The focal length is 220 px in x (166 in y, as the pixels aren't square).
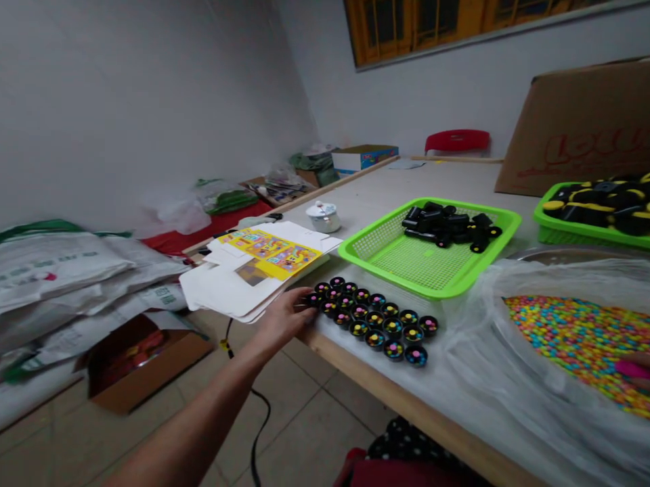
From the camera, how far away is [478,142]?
1.312 m

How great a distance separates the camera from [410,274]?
16.75 inches

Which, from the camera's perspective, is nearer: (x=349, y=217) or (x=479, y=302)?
(x=479, y=302)

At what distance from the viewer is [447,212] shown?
0.479 metres

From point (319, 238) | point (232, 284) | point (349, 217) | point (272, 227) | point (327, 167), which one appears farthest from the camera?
point (327, 167)

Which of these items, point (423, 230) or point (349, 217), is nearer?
point (423, 230)

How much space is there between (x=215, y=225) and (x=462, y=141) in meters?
1.894

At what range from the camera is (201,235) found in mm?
1684

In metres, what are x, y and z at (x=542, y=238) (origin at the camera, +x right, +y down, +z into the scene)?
(0.482, -0.016, 0.401)

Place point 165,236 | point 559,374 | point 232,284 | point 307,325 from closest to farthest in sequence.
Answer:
point 559,374, point 307,325, point 232,284, point 165,236

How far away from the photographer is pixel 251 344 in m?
0.312

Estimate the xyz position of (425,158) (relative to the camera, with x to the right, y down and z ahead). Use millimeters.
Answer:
(559, -633, 1124)

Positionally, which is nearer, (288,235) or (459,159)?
(288,235)

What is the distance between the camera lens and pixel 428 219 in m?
0.480

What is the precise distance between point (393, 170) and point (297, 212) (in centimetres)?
55.7

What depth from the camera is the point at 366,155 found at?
1.572 m

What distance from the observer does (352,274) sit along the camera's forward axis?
490mm

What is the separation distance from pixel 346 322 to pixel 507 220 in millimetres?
423

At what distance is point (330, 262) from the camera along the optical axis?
536 mm

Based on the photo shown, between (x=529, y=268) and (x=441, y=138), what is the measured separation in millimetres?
1645

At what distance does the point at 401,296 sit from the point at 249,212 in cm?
151.4

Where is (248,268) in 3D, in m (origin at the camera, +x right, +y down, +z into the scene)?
(-0.153, 0.070, 0.493)

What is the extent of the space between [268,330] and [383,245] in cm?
33.4
